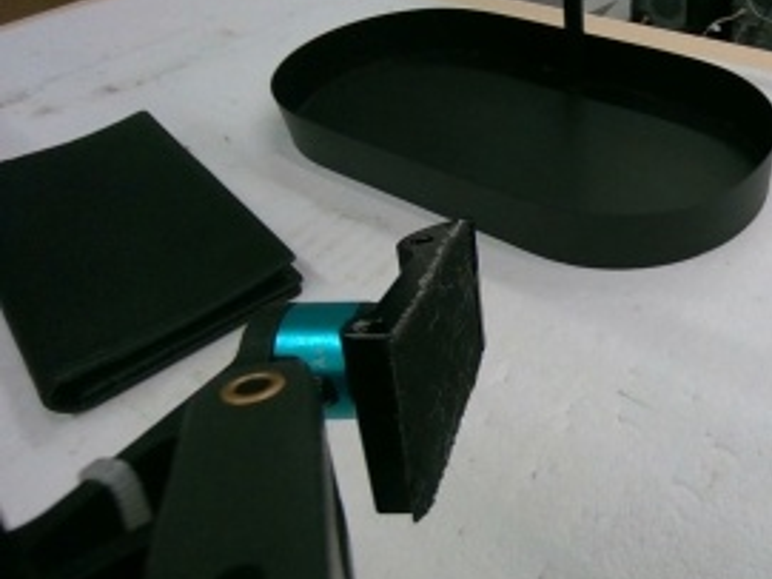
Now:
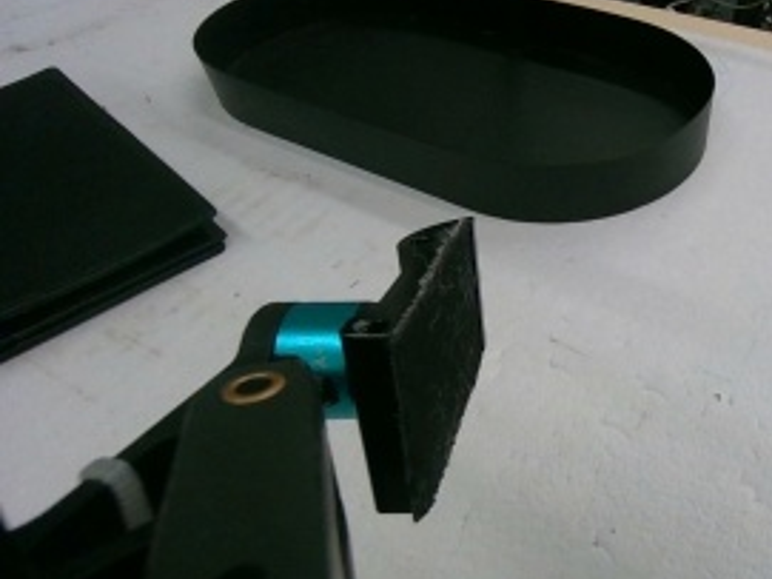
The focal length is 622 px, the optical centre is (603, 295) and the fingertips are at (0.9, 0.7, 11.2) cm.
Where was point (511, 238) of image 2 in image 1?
[577, 284]
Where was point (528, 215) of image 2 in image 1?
[593, 260]
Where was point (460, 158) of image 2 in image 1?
[527, 205]
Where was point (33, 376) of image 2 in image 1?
[129, 419]
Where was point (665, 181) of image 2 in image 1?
[729, 226]
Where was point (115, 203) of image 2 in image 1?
[201, 248]
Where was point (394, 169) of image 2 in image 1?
[460, 212]
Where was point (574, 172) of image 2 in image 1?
[641, 221]
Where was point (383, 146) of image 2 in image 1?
[450, 191]
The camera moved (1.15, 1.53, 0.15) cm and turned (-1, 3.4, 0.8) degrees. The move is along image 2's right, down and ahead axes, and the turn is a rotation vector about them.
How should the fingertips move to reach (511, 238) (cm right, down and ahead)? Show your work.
Match in image 1: (577, 284)
Lens distortion: small
With the camera's turn undone = (577, 284) rotated by (1, -3.4, -0.8) degrees = (540, 274)
Disparity in y = 274 - 238 = 36 px
Pixels from centre = 274 - 295 = -21 px
Depth = (focal length * move down - pixels from centre * move ahead) / disparity = (622 * 1.53 - (-21) * 0.15) / 36 = (951.66 - (-3.15)) / 36 = 954.81 / 36 = 26.5 cm
Right of the camera = (x - centre x) * depth / focal length = (511 - 603) * 26.5 / 622 = -3.9 cm
Down from the camera = (y - centre y) * depth / focal length = (238 - 295) * 26.5 / 622 = -2.4 cm
Offset = (right, down, depth) - fingertips = (-3.9, -2.4, 26.5) - (0.9, 0.7, 11.2) = (-4.8, -3.1, 15.3) cm
Between the fingers? no
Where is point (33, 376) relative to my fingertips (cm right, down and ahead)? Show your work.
Match in image 1: (129, 419)
Lens distortion: small
With the camera's turn undone = (129, 419) rotated by (1, -3.4, -0.8) degrees = (71, 421)
Disparity in y = 421 - 376 = 45 px
Pixels from centre = 421 - 295 = 126 px
Depth = (focal length * move down - pixels from centre * move ahead) / disparity = (622 * 1.53 - 126 * 0.15) / 45 = (951.66 - 18.9) / 45 = 932.76 / 45 = 20.7 cm
Right of the camera: about -19.2 cm
Down from the camera: about 2.7 cm
Offset = (right, down, depth) - fingertips = (-19.2, 2.7, 20.7) - (0.9, 0.7, 11.2) = (-20.1, 2.0, 9.5) cm
Between the fingers? no
